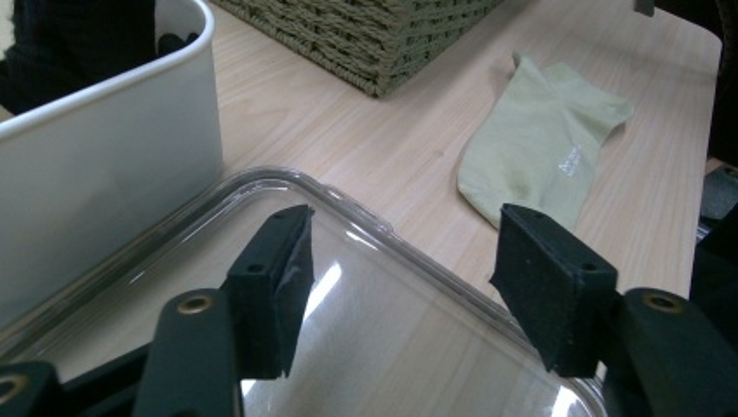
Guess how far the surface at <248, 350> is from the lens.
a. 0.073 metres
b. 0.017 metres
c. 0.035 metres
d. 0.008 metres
a
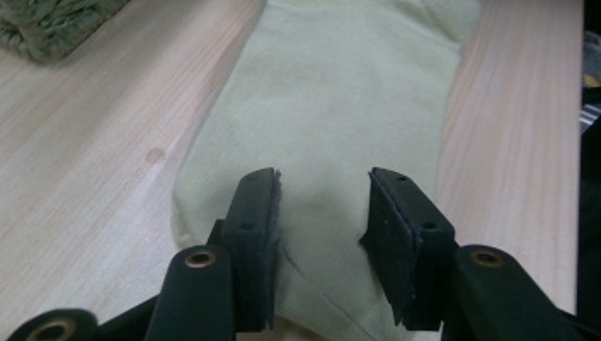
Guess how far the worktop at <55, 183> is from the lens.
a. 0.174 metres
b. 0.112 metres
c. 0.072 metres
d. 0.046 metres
b
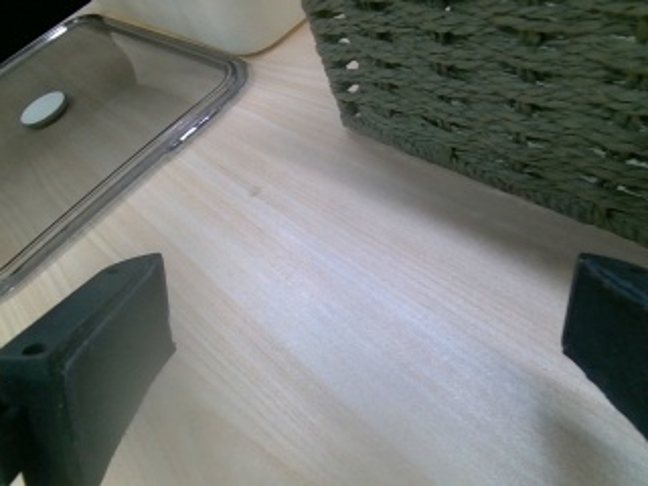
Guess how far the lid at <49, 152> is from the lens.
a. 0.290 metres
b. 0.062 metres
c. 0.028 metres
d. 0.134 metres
a
